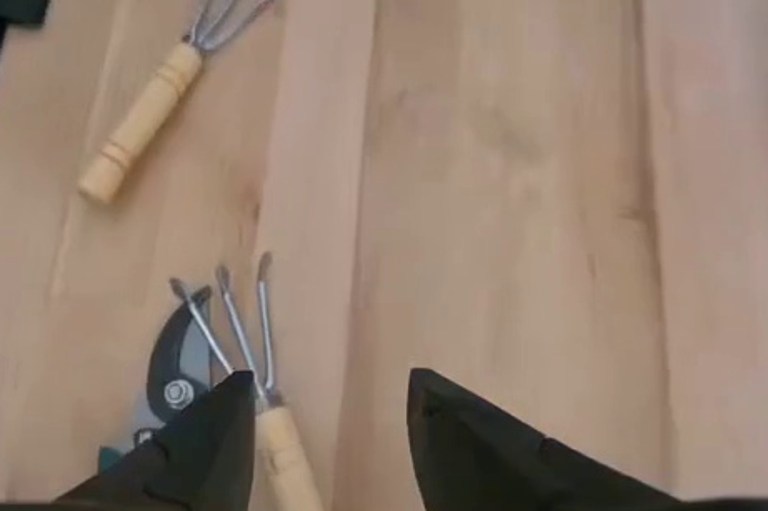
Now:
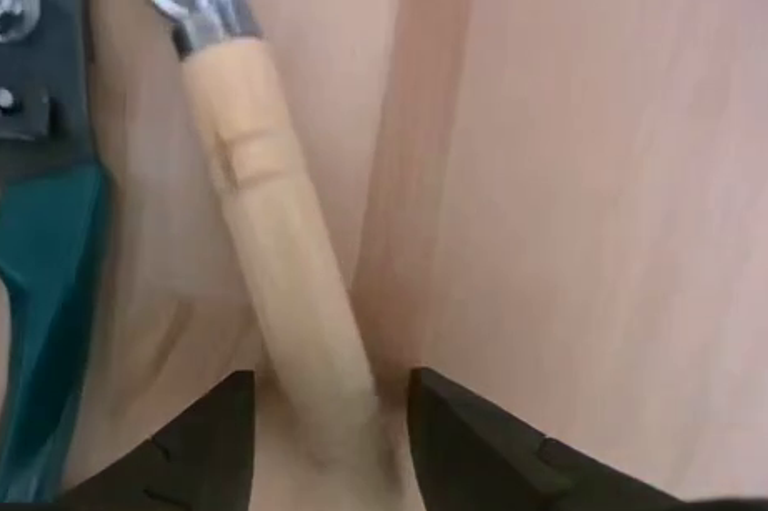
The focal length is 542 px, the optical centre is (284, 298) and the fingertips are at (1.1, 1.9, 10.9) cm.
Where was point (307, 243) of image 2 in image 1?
[307, 496]
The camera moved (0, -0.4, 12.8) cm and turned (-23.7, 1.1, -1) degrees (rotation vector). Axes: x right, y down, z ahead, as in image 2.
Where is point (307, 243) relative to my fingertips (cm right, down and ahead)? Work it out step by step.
Match in image 1: (307, 496)
Lens distortion: small, but the parallax is too slight for a reliable depth
Depth ≈ 9.3 cm
Right of the camera = (x − centre x) × depth ÷ focal length = (307 − 284) × 9.3 ÷ 542 = 0.4 cm
Down from the camera = (y − centre y) × depth ÷ focal length = (243 − 298) × 9.3 ÷ 542 = -0.9 cm
From the fingertips = (right, down, depth) − fingertips = (0.4, -0.9, 9.3) − (1.1, 1.9, 10.9) = (-0.7, -2.8, -1.6) cm
Between the fingers? no
